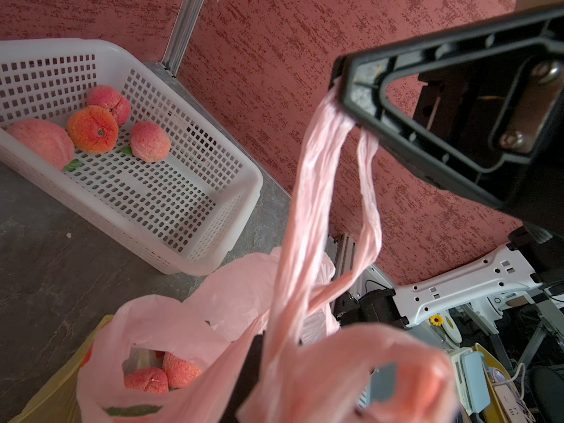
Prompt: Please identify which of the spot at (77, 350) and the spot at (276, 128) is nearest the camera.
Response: the spot at (77, 350)

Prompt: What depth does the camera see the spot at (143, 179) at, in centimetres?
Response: 41.4 cm

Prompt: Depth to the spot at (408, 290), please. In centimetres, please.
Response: 42.2 cm

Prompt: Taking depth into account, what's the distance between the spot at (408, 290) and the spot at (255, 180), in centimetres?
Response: 33.3 cm

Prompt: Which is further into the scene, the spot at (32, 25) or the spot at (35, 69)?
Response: the spot at (32, 25)

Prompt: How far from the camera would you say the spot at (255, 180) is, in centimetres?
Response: 46.1 cm

